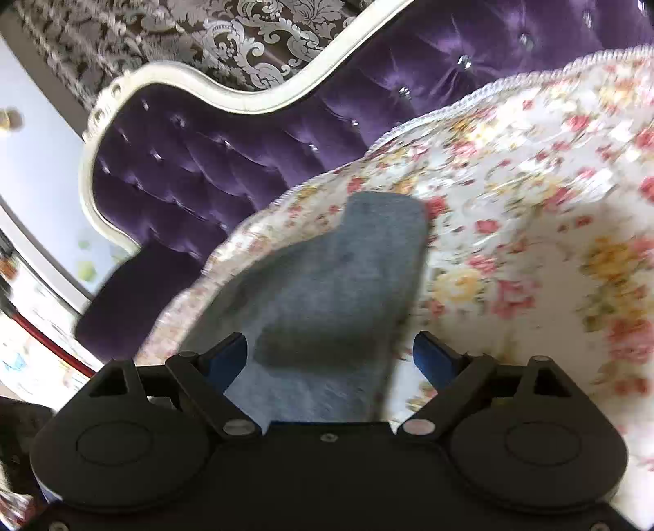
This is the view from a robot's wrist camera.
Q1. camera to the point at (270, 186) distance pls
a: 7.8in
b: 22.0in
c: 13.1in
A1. b

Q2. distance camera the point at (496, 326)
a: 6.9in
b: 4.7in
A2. b

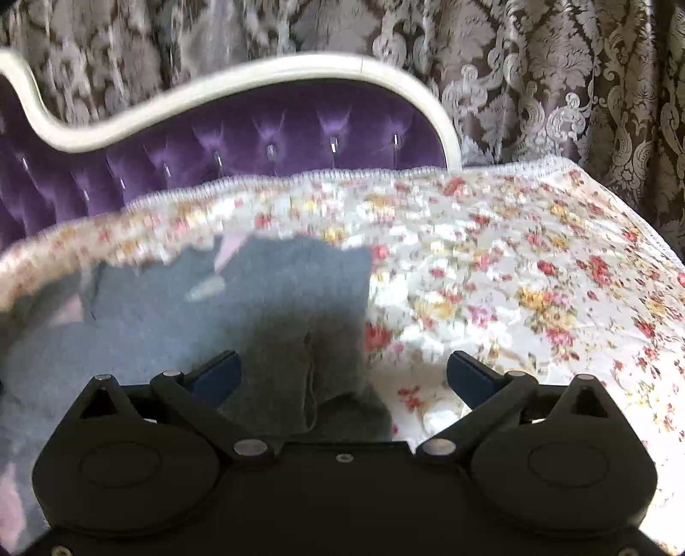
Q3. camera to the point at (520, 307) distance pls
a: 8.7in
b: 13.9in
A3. a

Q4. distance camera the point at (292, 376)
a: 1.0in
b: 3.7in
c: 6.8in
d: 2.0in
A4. c

